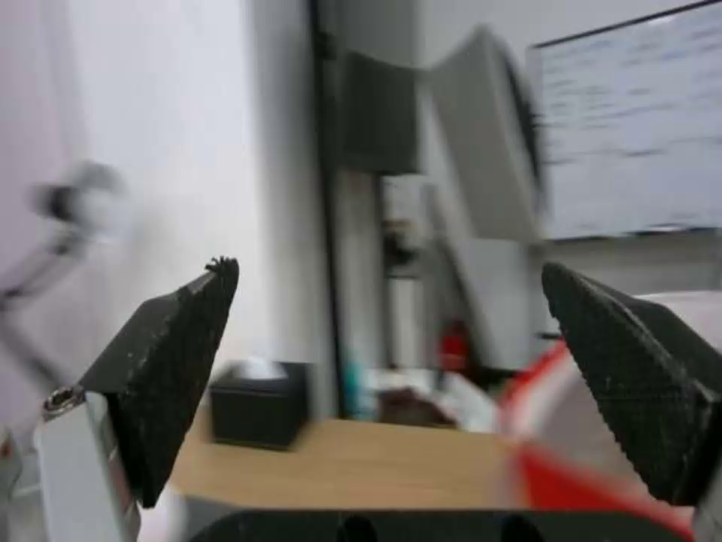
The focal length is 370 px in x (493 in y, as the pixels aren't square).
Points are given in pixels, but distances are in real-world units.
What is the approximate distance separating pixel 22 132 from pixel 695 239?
3.344m

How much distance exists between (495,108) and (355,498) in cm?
117.1

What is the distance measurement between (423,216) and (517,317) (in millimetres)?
899

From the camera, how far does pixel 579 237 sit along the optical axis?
2390mm

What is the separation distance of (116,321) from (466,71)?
1310 millimetres

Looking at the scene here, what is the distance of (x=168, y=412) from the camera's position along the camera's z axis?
87mm

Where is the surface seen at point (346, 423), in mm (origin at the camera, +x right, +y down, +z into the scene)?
(-35, 247, 781)

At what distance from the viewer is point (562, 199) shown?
240.8 cm

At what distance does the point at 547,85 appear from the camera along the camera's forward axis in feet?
7.714

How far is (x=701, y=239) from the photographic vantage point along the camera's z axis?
2.322 metres

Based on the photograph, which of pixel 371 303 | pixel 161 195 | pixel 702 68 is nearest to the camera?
pixel 161 195

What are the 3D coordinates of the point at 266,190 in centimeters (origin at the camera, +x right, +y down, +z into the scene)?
(-20.7, -12.9, 78.6)

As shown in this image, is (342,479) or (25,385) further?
(25,385)

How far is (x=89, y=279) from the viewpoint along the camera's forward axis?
0.930m

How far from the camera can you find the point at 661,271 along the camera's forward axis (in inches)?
95.05

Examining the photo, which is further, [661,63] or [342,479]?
[661,63]

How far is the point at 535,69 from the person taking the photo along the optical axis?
2.358 m

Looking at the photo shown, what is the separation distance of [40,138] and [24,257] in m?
0.279

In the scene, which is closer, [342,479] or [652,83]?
[342,479]

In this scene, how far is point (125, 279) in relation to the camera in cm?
92.9

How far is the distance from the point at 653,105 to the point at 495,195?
1417mm

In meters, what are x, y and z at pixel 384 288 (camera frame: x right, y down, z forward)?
(0.086, 0.055, 1.422)

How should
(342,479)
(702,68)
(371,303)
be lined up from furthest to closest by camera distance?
(702,68), (371,303), (342,479)
